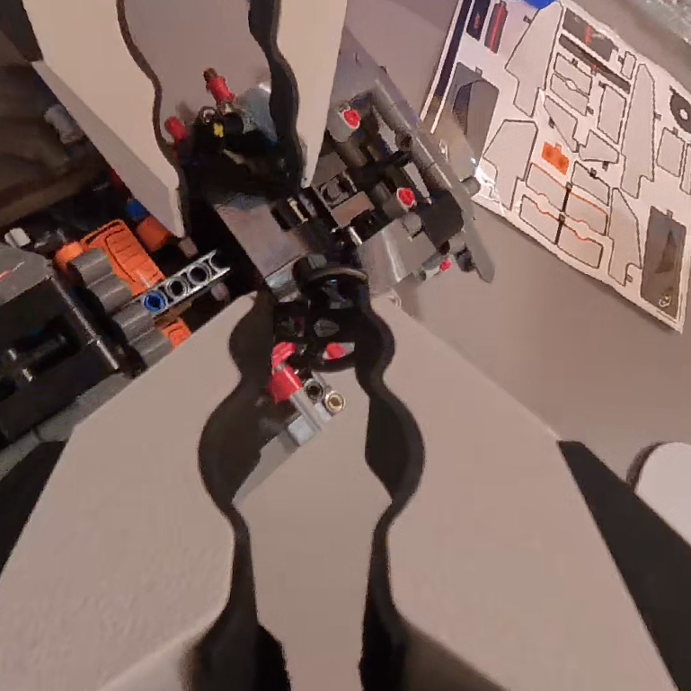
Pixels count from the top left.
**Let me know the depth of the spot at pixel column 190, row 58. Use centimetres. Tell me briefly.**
Maybe 26.6 cm.

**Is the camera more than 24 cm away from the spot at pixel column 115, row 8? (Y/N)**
N

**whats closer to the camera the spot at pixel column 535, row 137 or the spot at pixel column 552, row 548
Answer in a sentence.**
The spot at pixel column 552, row 548 is nearer the lens.

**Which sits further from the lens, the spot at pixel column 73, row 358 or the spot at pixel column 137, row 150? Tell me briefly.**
Farther: the spot at pixel column 137, row 150

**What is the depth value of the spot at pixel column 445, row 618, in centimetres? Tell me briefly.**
Depth: 7.1 cm.

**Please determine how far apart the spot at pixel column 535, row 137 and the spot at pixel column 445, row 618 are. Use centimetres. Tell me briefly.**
Just about 30.6 cm.

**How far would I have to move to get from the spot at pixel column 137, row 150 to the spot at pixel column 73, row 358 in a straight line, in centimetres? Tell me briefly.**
Close to 5.7 cm.

